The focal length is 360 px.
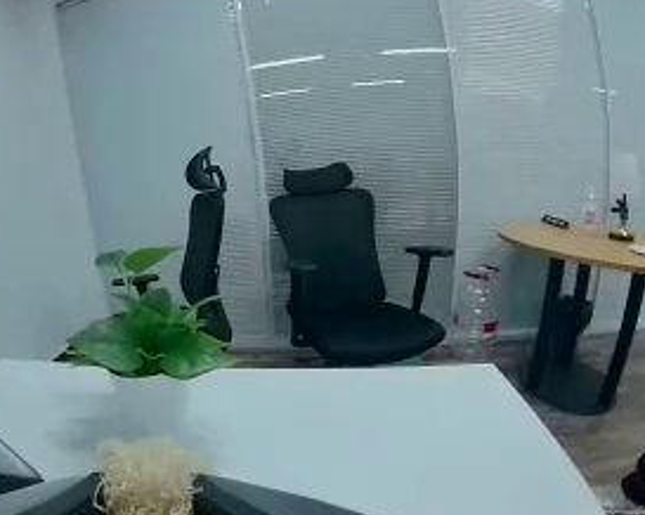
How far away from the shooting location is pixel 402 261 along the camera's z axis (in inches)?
81.90

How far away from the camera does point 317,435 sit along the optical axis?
39.9cm

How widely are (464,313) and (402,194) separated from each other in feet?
2.366

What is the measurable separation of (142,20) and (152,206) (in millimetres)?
1103

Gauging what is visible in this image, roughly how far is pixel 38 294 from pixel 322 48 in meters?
1.992

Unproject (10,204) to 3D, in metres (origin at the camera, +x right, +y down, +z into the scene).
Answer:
(-1.478, -0.323, 1.302)

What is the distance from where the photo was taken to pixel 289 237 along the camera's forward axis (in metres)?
1.680

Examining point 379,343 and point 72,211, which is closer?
point 379,343

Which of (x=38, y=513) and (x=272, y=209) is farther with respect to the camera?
(x=272, y=209)

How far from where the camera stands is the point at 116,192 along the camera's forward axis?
188.5cm

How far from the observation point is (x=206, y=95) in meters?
1.837

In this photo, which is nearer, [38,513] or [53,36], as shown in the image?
[38,513]

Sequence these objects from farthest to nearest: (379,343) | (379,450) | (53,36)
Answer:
(53,36) → (379,343) → (379,450)

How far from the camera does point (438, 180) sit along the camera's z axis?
6.616 feet

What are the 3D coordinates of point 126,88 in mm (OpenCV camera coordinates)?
(-1027, -1019, 1767)

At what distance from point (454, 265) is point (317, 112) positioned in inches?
42.92

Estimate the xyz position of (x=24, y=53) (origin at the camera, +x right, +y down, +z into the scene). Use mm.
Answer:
(-1589, -1323, 1490)

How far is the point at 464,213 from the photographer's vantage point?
205.4cm

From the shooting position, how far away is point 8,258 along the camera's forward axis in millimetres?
1256

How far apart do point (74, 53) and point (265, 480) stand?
2.419 m

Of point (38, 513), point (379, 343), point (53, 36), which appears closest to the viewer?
point (38, 513)

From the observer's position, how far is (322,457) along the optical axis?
0.366m

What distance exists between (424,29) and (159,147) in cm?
155.5
